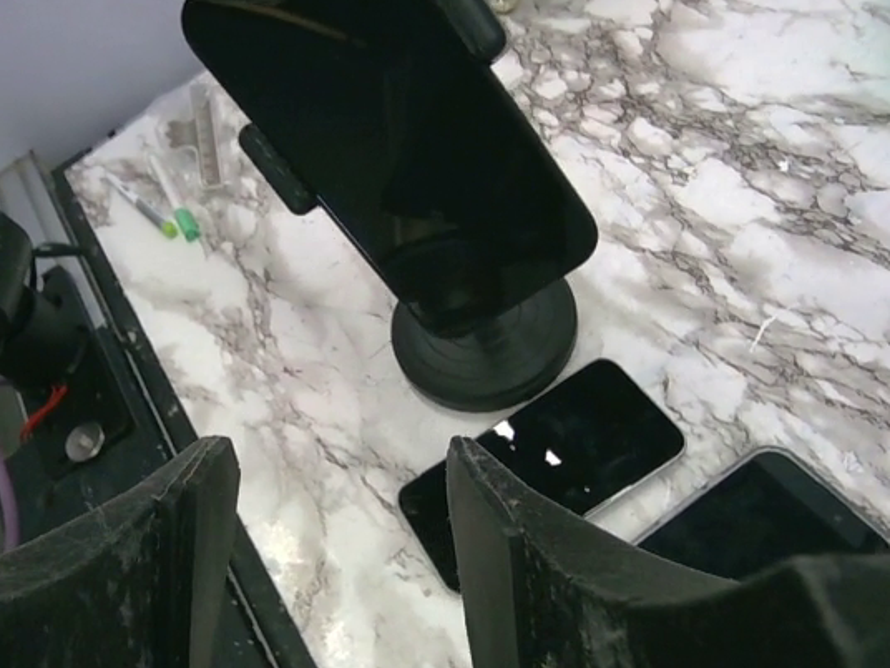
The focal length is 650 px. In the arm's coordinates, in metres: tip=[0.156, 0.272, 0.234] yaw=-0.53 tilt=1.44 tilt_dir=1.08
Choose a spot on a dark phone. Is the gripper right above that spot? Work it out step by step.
Dark phone: pixel (397, 125)
Spot straight below the gripper: (482, 626)
Error right in the image ≈ 0.016 m, ignoring height (the point only appears left of the landing spot because of the viewpoint)
Error up in the image ≈ 0.116 m
Image right, in the arm's axes = (cos(yaw), sin(yaw)) = (cos(-0.53), sin(-0.53)) = (0.863, -0.506)
Image up, in the arm's axes = (-sin(yaw), cos(yaw)) = (0.506, 0.863)
Move = error right * image right + error up * image up = 0.016 * (0.863, -0.506) + 0.116 * (0.506, 0.863) = (0.073, 0.092) m
Goal = tip + move = (0.156, 0.272) + (0.073, 0.092) = (0.229, 0.364) m
Length of the move = sqrt(0.073^2 + 0.092^2) = 0.117 m
Lined up (within 0.02 m)? 0.117 >= 0.02, so no
